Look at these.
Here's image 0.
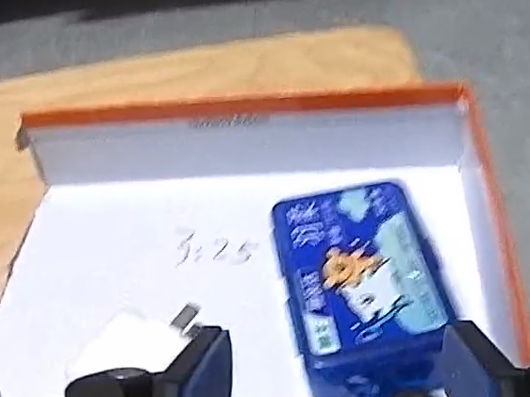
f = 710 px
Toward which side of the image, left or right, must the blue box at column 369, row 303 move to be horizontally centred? Left.
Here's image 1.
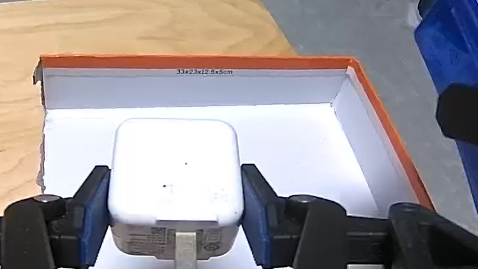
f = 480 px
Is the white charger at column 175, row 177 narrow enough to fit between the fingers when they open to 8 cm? Yep.
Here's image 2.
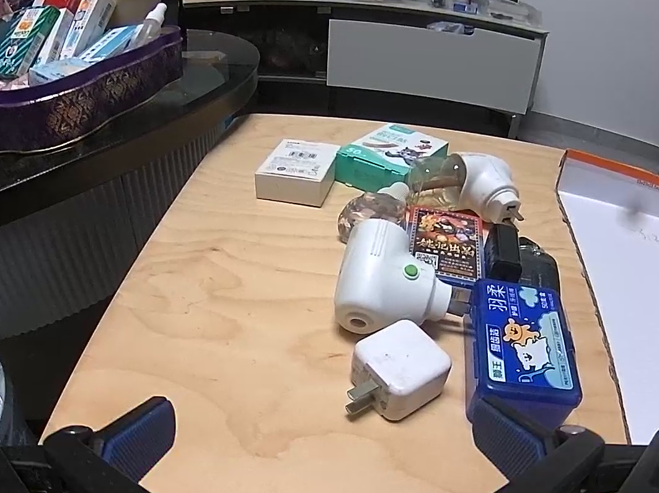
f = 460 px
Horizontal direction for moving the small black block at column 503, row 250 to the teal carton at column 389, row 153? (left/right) Left.
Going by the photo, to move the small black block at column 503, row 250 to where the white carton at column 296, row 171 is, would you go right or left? Left.
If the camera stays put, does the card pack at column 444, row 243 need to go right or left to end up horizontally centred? Left.
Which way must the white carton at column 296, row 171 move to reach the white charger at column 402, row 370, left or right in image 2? Right.
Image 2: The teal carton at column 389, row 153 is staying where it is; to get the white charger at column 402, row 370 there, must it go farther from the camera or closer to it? Farther.
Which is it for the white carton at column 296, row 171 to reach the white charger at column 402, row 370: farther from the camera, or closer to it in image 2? Closer.
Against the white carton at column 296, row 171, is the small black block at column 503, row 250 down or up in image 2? Down.
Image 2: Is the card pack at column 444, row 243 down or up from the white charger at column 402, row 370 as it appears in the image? Up.
